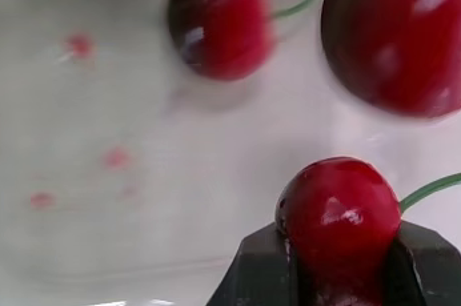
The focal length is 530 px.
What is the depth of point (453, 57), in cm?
8.9
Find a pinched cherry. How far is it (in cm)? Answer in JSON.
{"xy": [340, 225], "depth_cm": 8.3}
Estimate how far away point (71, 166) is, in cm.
15.1
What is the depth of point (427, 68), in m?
0.089
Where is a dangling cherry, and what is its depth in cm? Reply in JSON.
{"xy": [404, 29], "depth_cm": 8.6}
